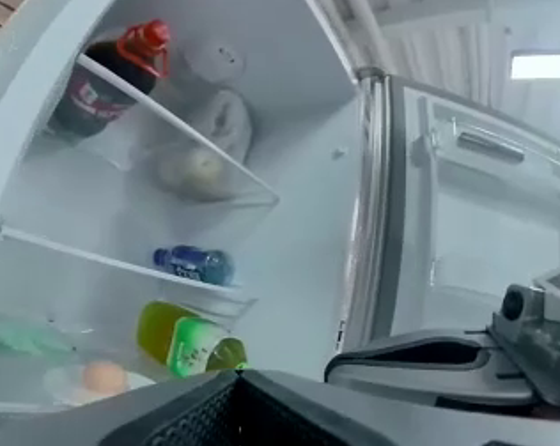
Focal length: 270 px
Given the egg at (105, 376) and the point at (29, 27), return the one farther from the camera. The egg at (105, 376)
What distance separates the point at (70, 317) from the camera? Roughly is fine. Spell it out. Four hundred three millimetres
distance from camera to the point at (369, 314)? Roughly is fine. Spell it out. Three hundred sixty-eight millimetres
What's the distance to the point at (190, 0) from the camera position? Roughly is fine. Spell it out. Three hundred thirty-two millimetres
